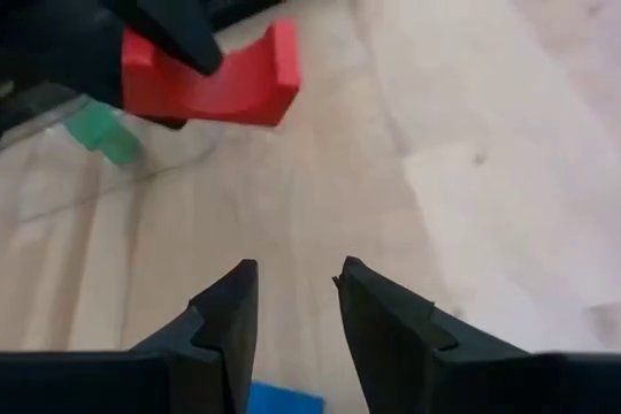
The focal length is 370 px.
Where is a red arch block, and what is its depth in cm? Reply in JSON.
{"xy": [246, 96], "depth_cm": 13.5}
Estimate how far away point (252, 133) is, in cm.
27.5
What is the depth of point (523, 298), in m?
0.158
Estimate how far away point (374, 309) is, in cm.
8.0
